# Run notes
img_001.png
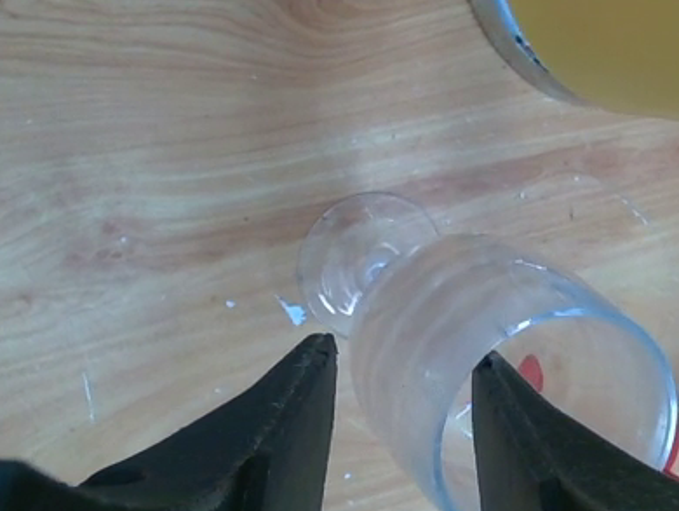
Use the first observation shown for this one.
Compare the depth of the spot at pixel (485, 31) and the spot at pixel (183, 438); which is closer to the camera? the spot at pixel (183, 438)
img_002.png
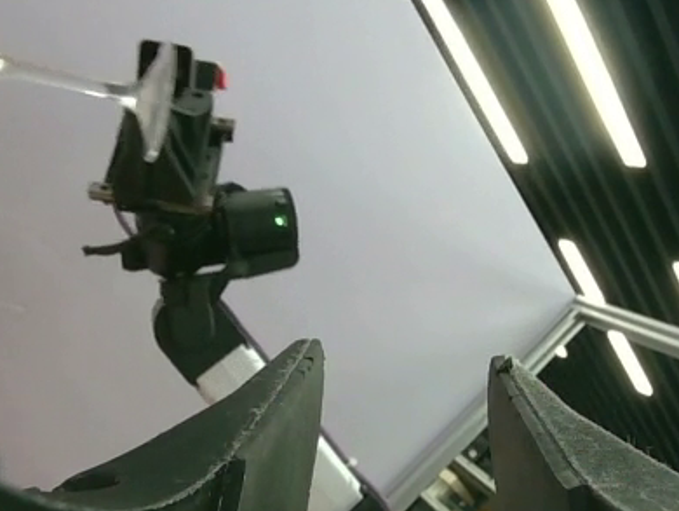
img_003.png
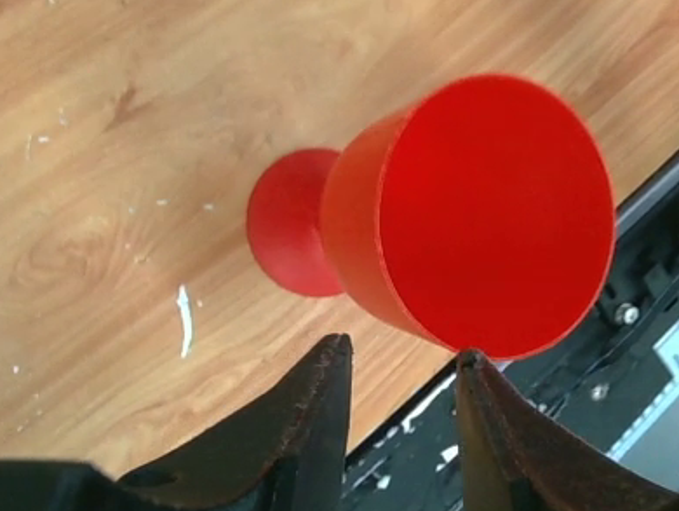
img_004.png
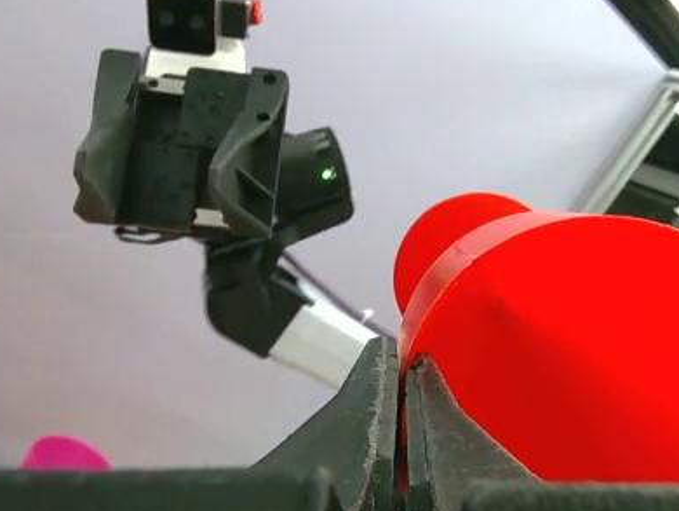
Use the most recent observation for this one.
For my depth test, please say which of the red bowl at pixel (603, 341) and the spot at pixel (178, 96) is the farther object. the spot at pixel (178, 96)
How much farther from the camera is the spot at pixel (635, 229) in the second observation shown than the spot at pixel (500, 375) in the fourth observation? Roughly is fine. 276 centimeters
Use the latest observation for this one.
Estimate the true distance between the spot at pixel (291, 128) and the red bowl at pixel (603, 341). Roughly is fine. approximately 66 centimeters
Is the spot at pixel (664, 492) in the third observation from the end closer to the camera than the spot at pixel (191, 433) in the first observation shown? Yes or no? yes
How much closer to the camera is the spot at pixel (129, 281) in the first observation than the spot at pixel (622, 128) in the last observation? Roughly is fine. 63 centimeters
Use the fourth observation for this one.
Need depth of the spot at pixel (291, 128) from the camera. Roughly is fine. approximately 79 centimeters
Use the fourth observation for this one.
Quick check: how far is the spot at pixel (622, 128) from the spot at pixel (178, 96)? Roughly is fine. approximately 71 centimeters
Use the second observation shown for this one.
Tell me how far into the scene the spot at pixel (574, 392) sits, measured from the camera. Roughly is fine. approximately 444 centimeters
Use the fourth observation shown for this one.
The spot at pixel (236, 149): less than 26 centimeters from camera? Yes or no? no
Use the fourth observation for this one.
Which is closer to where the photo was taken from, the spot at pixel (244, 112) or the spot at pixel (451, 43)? the spot at pixel (244, 112)
